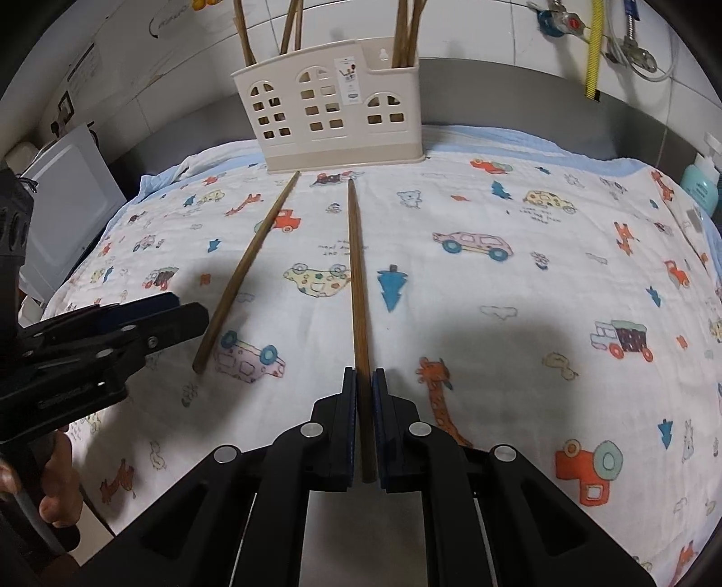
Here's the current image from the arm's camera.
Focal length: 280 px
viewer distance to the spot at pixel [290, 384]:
13.7 cm
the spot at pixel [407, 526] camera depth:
8.8 cm
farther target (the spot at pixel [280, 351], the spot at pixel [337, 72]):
the spot at pixel [337, 72]
